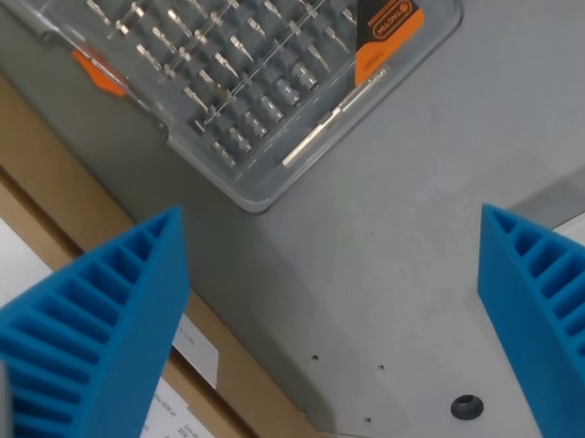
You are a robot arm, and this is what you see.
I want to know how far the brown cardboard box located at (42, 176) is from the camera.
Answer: roughly 319 millimetres
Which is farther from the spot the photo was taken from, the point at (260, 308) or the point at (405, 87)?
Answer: the point at (260, 308)
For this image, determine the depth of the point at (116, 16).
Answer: roughly 311 millimetres
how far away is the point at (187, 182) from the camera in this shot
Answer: roughly 357 millimetres
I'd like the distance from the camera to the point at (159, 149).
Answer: roughly 351 millimetres
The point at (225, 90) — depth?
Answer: roughly 318 millimetres
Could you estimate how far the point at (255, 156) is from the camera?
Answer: roughly 329 millimetres
